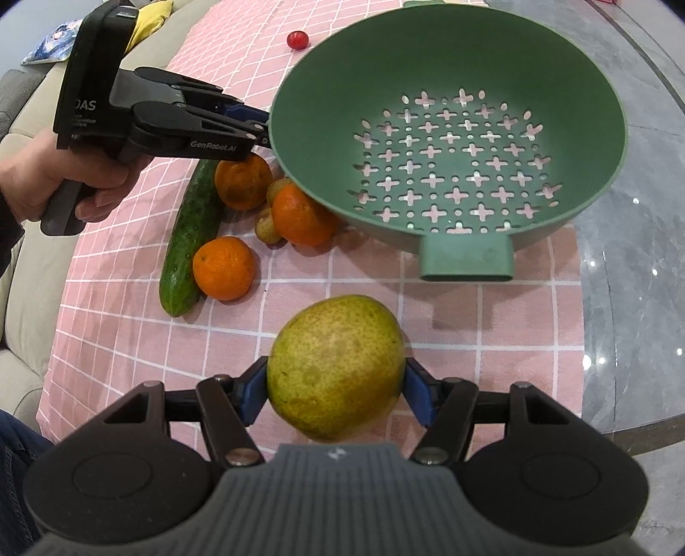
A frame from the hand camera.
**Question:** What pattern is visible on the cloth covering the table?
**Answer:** The cloth has a grid of white lines on a pink background.

**Question:** Check if the dark green cucumber at (188,240) is closer to camera than the speckled yellow-green pear at (336,368).
**Answer:** no

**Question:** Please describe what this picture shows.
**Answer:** A gripper holds a large yellow-green fruit above a table with a pink cloth, where a green colander, a cucumber and several orange fruits are also present, while a hand holds another gripper device at the left.

**Question:** From where this photo was taken, how far away is point (75,388)?
**Answer:** The camera is separated from point (75,388) by 28.9 cm.

**Question:** camera to point (414,95) distance pls
**Answer:** Relative to the camera, point (414,95) sits at a depth of 22.2 cm.

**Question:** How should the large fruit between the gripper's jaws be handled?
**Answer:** It should be held firmly around its sides with even, moderate pressure so that it neither slips nor bruises.

